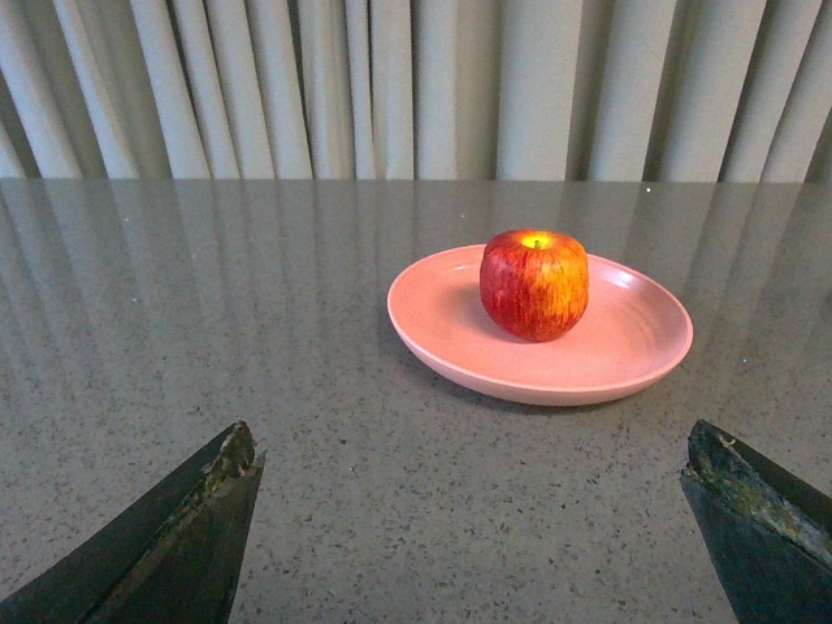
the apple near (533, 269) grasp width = 66 millimetres.
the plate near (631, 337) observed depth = 343 millimetres.
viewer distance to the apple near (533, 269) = 305 millimetres.
